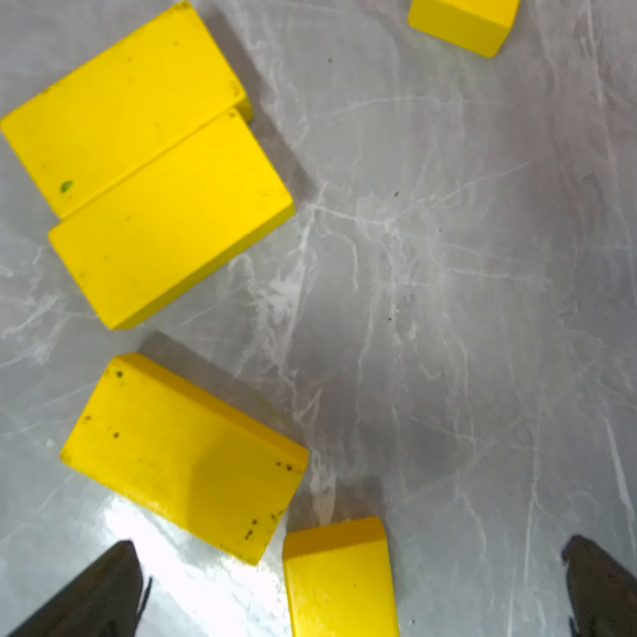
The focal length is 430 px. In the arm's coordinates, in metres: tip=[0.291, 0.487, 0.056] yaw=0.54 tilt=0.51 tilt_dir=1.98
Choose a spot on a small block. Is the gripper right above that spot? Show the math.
Small block: at (343, 598)
Spot straight below the gripper: (348, 499)
Error right in the picture ≈ -0.001 m
Error up in the picture ≈ -0.021 m
Picture right, in the arm's axes = (cos(yaw), sin(yaw)) = (cos(0.54), sin(0.54)) = (0.858, 0.514)
Picture up, in the arm's axes = (-sin(yaw), cos(yaw)) = (-0.514, 0.858)
Move = error right × picture right + error up × picture up = -0.001 × (0.858, 0.514) + (-0.021) × (-0.514, 0.858) = (0.010, -0.019) m
New position = tip + move = (0.291, 0.487) + (0.010, -0.019) = (0.301, 0.468) m
Distance to move = √(0.010² + (-0.019)²) = 0.021 m
Lined up (within 0.02 m)? 0.021 ≥ 0.02, so no
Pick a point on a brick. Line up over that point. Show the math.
Brick: at (184, 456)
Spot straight below the gripper: (348, 499)
Error right in the picture ≈ -0.045 m
Error up in the picture ≈ 0.016 m
Picture right, in the arm's axes = (cos(yaw), sin(yaw)) = (cos(0.54), sin(0.54)) = (0.858, 0.514)
Picture up, in the arm's axes = (-sin(yaw), cos(yaw)) = (-0.514, 0.858)
Move = error right × picture right + error up × picture up = -0.045 × (0.858, 0.514) + 0.016 × (-0.514, 0.858) = (-0.047, -0.009) m
New position = tip + move = (0.291, 0.487) + (-0.047, -0.009) = (0.244, 0.478) m
Distance to move = √((-0.047)² + (-0.009)²) = 0.048 m
Lined up before the move (within 0.02 m)? 0.048 ≥ 0.02, so no
